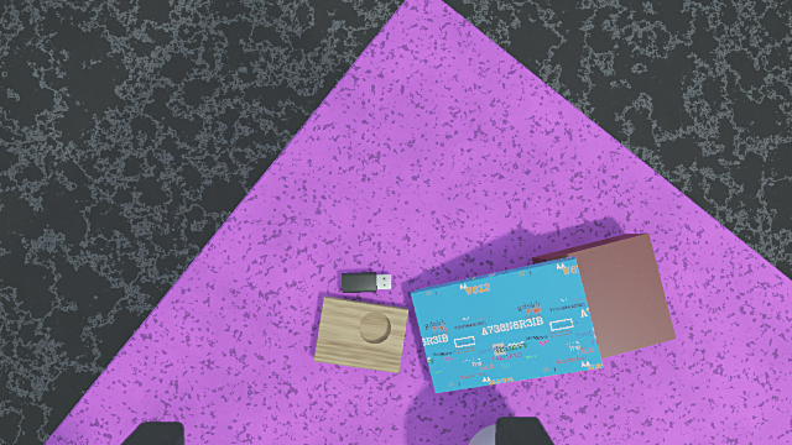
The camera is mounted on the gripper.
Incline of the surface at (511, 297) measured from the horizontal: 19°
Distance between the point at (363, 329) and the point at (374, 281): 41 mm
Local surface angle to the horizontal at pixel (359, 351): 0°
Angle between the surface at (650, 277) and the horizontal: 0°
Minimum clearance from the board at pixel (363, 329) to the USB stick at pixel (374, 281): 5 mm
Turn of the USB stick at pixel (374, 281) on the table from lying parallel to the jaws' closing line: 1°
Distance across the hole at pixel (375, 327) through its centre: 26 mm
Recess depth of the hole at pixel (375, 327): 6 mm
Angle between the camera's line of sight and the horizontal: 86°
